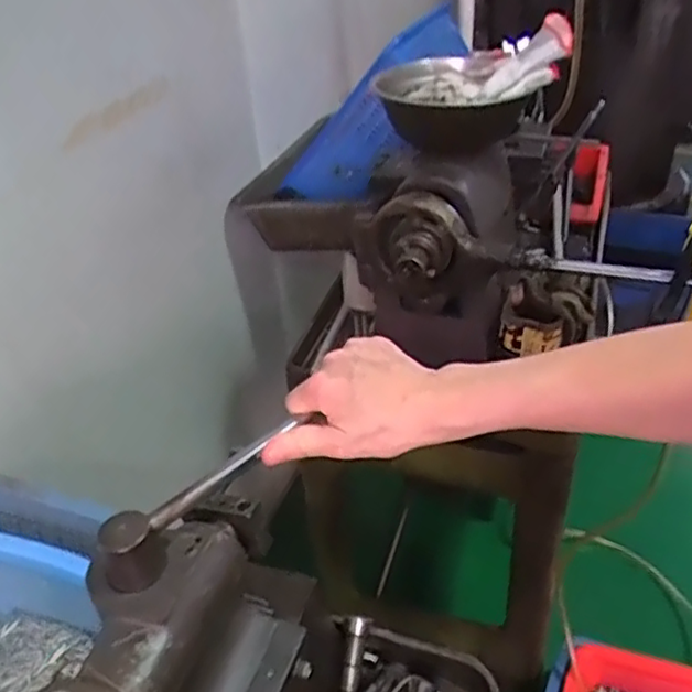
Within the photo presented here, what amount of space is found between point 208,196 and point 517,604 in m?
0.808

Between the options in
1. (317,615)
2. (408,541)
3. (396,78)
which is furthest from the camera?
(408,541)

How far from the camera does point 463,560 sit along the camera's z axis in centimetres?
172.0

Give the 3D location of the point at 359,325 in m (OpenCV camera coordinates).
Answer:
(0.020, -0.030, 1.074)

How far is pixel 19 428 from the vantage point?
0.915 meters

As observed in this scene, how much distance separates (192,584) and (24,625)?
0.318 m

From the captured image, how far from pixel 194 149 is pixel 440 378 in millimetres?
800

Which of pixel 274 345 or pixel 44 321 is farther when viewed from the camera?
pixel 274 345

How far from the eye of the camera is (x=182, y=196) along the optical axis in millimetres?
1117

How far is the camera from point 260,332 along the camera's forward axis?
1469mm

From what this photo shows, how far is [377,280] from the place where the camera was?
820 millimetres

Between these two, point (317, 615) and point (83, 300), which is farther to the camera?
point (83, 300)

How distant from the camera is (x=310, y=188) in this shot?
4.110 feet

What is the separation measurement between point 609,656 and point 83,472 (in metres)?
0.877

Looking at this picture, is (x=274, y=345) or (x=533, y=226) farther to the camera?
(x=274, y=345)

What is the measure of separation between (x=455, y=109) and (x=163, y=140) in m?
0.488

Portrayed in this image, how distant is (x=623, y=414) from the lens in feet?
1.281

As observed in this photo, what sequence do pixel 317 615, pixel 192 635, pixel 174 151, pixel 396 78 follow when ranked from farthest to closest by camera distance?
pixel 174 151
pixel 396 78
pixel 317 615
pixel 192 635

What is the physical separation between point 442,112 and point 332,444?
47.3cm

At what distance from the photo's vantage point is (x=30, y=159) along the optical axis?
2.965 ft

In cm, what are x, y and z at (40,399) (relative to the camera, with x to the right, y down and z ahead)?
(-40.2, 7.0, 95.3)

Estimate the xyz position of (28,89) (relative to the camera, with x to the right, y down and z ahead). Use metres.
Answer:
(-0.390, -0.314, 0.890)

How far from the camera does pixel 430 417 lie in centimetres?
43.1
